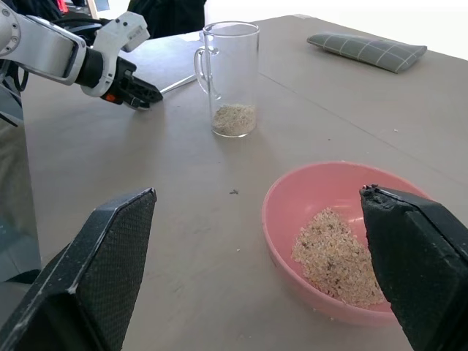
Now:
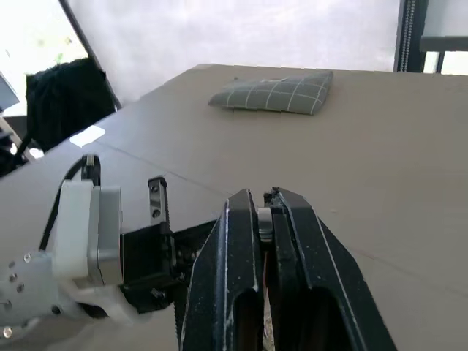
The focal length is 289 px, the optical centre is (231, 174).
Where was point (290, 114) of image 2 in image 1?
[376, 68]
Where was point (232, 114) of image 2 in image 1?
[324, 55]
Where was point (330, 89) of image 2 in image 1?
[418, 61]
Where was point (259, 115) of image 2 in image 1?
[349, 61]
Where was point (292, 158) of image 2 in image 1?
[370, 94]
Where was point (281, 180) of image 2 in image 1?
[357, 104]
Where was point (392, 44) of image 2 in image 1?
out of view
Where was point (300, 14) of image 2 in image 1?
out of view
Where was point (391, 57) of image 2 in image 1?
out of view
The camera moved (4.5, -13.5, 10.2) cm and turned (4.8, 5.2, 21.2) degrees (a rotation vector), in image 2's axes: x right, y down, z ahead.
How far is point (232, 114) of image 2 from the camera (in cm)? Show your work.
Same point in image 1: (324, 55)
Lens distortion: small
With the camera's turn undone = (324, 55) rotated by (-4.8, -5.2, -21.2) degrees = (252, 64)
Shift in y = 64 - 114 = -50 px
Pixels from centre = 64 - 174 = -110 px
Depth = (focal length * move down - pixels from centre * move ahead) / shift = (289 * (-13.5) - (-110) * 10.2) / (-50) = (-3901.5 - (-1122)) / (-50) = -2779.5 / (-50) = 55.6 cm
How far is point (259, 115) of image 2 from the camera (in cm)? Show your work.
Same point in image 1: (349, 61)
Lens distortion: small
With the camera's turn undone = (349, 61) rotated by (-4.8, -5.2, -21.2) degrees = (276, 62)
Shift in y = 62 - 115 = -53 px
Pixels from centre = 62 - 174 = -112 px
Depth = (focal length * move down - pixels from centre * move ahead) / shift = (289 * (-13.5) - (-112) * 10.2) / (-53) = (-3901.5 - (-1142.4)) / (-53) = -2759.1 / (-53) = 52.1 cm
